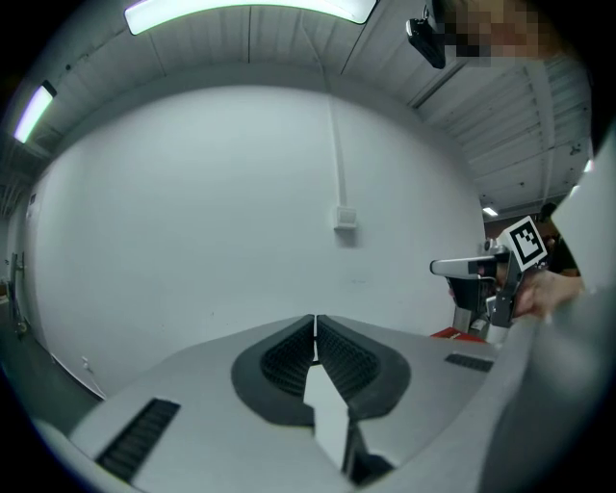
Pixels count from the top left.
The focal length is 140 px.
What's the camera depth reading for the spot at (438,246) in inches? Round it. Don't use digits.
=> thirty inches
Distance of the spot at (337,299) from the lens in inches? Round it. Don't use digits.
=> twenty-two inches
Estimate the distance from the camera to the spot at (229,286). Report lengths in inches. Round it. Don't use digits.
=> nineteen inches
